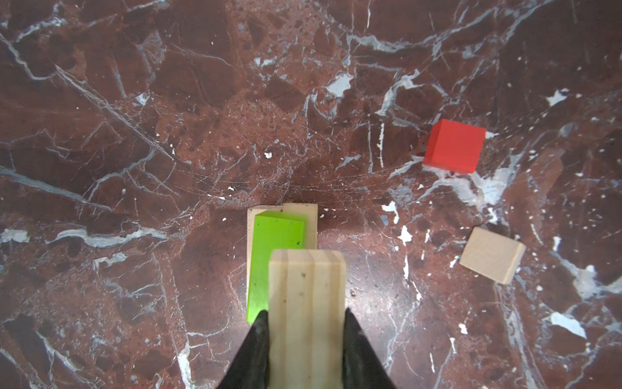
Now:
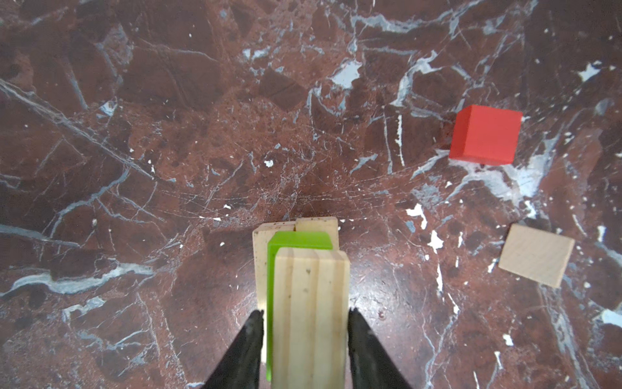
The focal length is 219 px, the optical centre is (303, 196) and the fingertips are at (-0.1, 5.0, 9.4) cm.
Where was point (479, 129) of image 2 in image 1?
[447, 141]
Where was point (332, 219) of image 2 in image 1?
[313, 205]
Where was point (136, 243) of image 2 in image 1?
[155, 211]
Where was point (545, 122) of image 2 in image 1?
[512, 140]
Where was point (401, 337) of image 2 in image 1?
[368, 315]
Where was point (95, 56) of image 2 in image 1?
[135, 56]
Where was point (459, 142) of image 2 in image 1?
[430, 151]
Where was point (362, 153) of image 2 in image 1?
[347, 153]
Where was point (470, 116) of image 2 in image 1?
[440, 128]
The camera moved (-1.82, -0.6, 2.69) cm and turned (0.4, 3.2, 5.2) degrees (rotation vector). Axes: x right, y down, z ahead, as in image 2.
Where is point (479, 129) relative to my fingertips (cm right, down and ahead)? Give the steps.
Same point in image 1: (447, 141)
Lens distortion: small
With the camera's turn undone = (447, 141) rotated by (-0.4, -3.2, -5.2) degrees = (425, 133)
Disparity in x = 425 - 479 = -54 px
Pixels from centre = 425 - 303 = 122 px
Depth = (focal length * move right - pixels from centre * move ahead) / disparity = (219 * (-1.82) - 122 * 2.69) / (-54) = (-398.58 - 328.18) / (-54) = -726.76 / (-54) = 13.5 cm
Right of the camera: about 10.9 cm
Down from the camera: about -3.8 cm
From the fingertips = (right, down, depth) - fingertips = (10.9, -3.8, 13.5) - (-0.1, 5.0, 9.4) = (11.0, -8.8, 4.1) cm
Is that point where the fingertips would close? no
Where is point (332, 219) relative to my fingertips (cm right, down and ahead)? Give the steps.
Same point in image 1: (313, 205)
Lens distortion: small
With the camera's turn undone = (313, 205) rotated by (-0.4, -3.2, -5.2) degrees = (302, 206)
Disparity in x = 302 - 332 = -30 px
Pixels from centre = 302 - 303 = -1 px
Depth = (focal length * move right - pixels from centre * move ahead) / disparity = (219 * (-1.82) - (-1) * 2.69) / (-30) = (-398.58 - (-2.69)) / (-30) = -395.89 / (-30) = 13.2 cm
Right of the camera = (x - centre x) * depth / focal length = (332 - 303) * 13.2 / 219 = 1.7 cm
Down from the camera = (y - centre y) * depth / focal length = (219 - 196) * 13.2 / 219 = 1.4 cm
From the fingertips = (right, down, depth) - fingertips = (1.7, 1.4, 13.2) - (-0.1, 5.0, 9.4) = (1.8, -3.6, 3.8) cm
Is that point where the fingertips would close? no
